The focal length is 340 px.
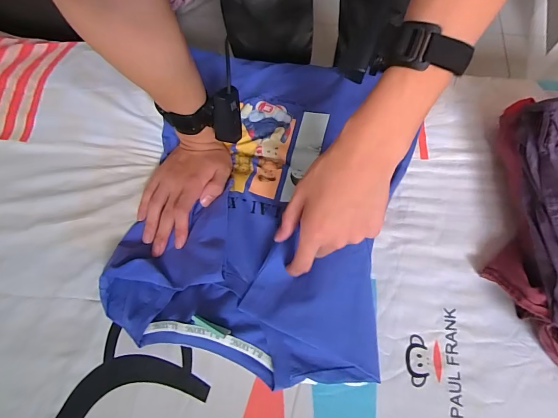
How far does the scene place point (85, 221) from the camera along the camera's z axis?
457 millimetres

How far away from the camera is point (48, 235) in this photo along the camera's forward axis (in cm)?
45.1

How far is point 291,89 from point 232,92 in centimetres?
14.9

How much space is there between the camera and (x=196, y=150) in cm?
49.2

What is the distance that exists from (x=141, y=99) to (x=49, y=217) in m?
0.218

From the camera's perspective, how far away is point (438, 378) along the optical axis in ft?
1.287

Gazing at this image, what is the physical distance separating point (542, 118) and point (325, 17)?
0.957 meters

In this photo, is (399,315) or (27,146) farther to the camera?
(27,146)

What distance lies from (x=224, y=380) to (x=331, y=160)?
0.890ft

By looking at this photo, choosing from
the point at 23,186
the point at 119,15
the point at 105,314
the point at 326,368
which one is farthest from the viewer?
the point at 23,186

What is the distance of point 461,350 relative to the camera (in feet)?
1.321

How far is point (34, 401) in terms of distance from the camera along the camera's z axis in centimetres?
37.9

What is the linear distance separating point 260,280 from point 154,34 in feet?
0.899

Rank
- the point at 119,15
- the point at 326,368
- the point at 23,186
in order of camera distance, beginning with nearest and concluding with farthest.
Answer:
the point at 119,15 < the point at 326,368 < the point at 23,186

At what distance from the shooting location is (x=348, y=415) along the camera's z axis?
378 millimetres

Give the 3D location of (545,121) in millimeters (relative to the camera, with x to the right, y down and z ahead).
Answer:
(296, -98, 383)

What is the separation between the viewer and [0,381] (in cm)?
38.3

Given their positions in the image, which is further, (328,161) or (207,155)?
(207,155)

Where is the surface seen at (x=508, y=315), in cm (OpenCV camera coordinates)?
(27.5, 12.8, 41.3)

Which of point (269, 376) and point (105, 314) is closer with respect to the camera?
point (269, 376)

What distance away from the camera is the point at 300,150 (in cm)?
49.4

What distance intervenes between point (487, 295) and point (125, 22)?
483 mm

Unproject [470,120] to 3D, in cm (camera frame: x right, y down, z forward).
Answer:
(28.0, -12.9, 50.4)
